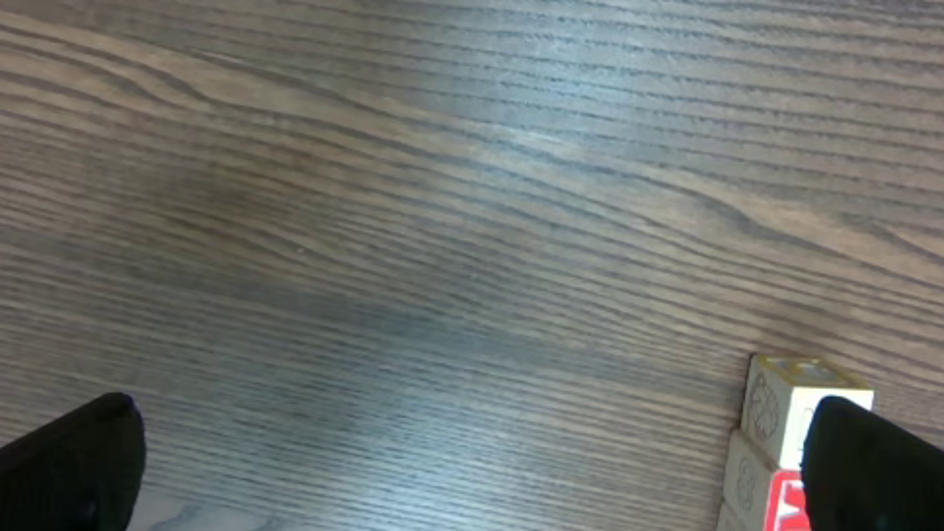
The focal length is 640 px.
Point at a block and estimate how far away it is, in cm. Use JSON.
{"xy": [794, 381], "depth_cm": 21.7}
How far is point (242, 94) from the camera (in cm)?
21.4
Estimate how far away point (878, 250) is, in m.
0.238
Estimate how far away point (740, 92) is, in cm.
22.5
